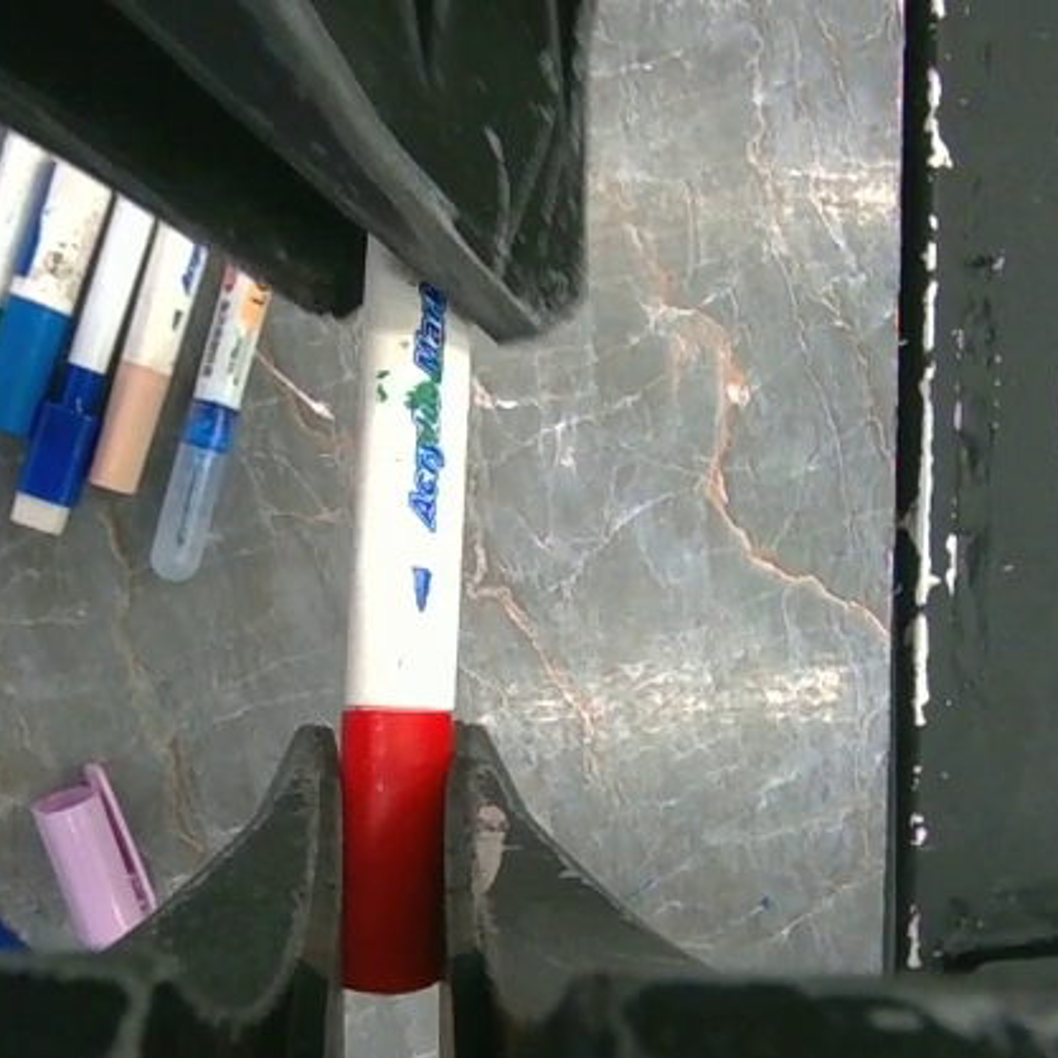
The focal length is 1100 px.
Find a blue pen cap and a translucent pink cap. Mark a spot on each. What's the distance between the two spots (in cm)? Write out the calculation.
Blue pen cap: at (34, 328), depth ≈ 25.3 cm
Translucent pink cap: at (84, 835), depth ≈ 26.2 cm
Difference in the image plane ≈ 12.0 cm
Depth difference = 26.2 - 25.3 = 0.9 cm
Straight-line distance = sqrt(difference in the image plane^2 + depth difference^2) = sqrt(12.0^2 + 0.9^2) = 12.0 cm
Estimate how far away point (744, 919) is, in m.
0.30
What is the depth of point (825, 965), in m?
0.30
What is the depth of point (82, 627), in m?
0.28
